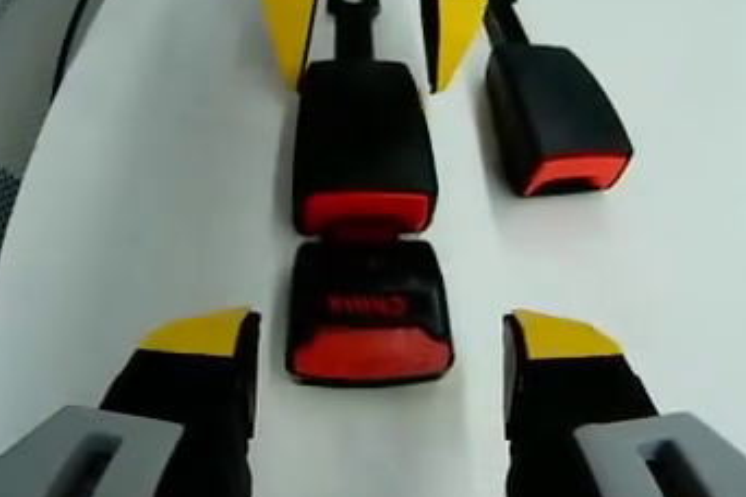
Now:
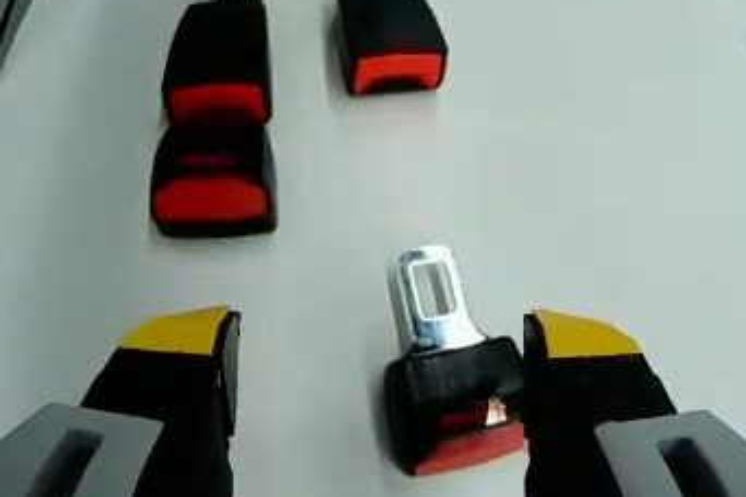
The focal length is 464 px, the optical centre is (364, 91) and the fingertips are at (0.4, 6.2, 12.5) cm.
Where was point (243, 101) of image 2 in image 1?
[403, 212]
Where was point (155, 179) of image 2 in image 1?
[295, 325]
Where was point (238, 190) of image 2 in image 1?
[412, 345]
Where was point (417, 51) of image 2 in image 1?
[604, 152]
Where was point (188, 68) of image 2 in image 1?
[322, 156]
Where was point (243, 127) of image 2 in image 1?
[398, 241]
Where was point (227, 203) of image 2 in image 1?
[397, 360]
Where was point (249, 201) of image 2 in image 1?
[426, 358]
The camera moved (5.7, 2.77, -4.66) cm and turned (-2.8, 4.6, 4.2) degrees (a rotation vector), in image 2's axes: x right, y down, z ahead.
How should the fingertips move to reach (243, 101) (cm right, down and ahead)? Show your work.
Match in image 1: (403, 212)
Lens distortion: small
With the camera's turn undone = (403, 212) rotated by (2.8, -4.6, -4.2) degrees = (373, 186)
Disparity in x = 373 − 243 = 130 px
Pixels from centre = 373 − 364 = 9 px
Depth = (focal length × move right − pixels from centre × move ahead) / disparity = (464 × 5.7 − 9 × (-4.66)) / 130 = (2644.8 − (-41.94)) / 130 = 2686.74 / 130 = 20.7 cm
Right of the camera = (x − centre x) × depth / focal length = (243 − 364) × 20.7 / 464 = -5.4 cm
Down from the camera = (y − centre y) × depth / focal length = (101 − 91) × 20.7 / 464 = 0.4 cm
Offset = (right, down, depth) − fingertips = (-5.4, 0.4, 20.7) − (0.4, 6.2, 12.5) = (-5.8, -5.8, 8.2) cm
Would closing now pinch that exact spot? no
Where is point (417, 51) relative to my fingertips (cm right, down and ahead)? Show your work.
Match in image 1: (604, 152)
Lens distortion: too large to triangulate
Depth by eye ≈ 22.2 cm
Right of the camera = (x − centre x) × depth / focal length = (417 − 364) × 22.2 / 464 = 2.5 cm
Down from the camera = (y − centre y) × depth / focal length = (51 − 91) × 22.2 / 464 = -1.9 cm
Offset = (right, down, depth) − fingertips = (2.5, -1.9, 22.2) − (0.4, 6.2, 12.5) = (2.1, -8.1, 9.7) cm
Would closing now pinch that exact spot? no
